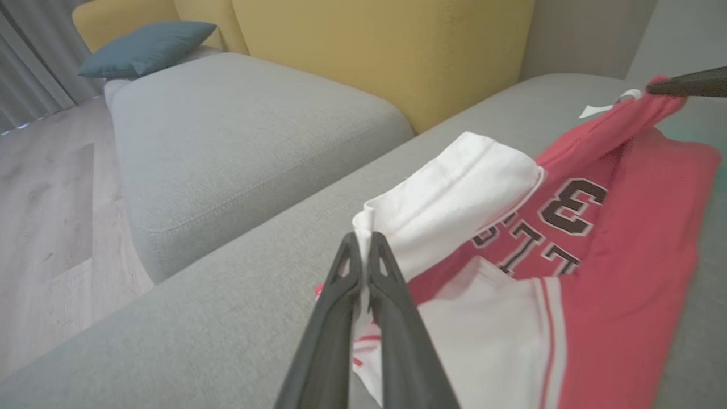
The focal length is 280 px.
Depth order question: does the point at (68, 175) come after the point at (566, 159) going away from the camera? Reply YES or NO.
YES
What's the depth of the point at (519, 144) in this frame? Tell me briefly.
That's 0.346 meters.
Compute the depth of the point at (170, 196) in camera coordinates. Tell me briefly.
0.426 meters.
